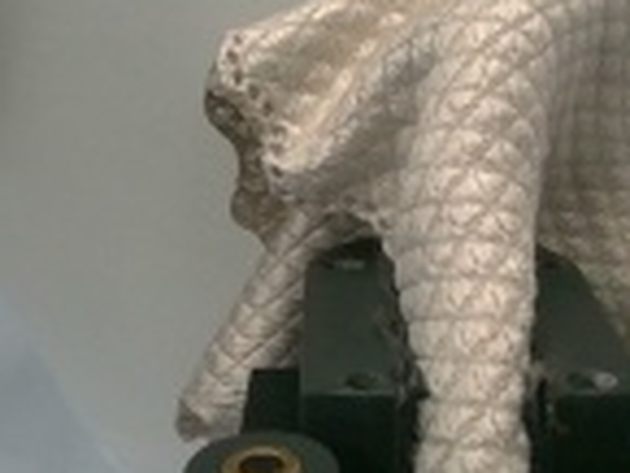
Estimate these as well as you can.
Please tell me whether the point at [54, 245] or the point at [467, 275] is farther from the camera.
the point at [54, 245]

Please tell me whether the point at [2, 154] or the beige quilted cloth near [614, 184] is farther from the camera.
the point at [2, 154]

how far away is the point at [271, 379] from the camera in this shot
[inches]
3.5 in

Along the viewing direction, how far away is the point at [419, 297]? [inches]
3.3 in

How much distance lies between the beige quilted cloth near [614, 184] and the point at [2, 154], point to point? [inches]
3.3 in

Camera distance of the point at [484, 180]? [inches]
3.3 in

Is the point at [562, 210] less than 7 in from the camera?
yes

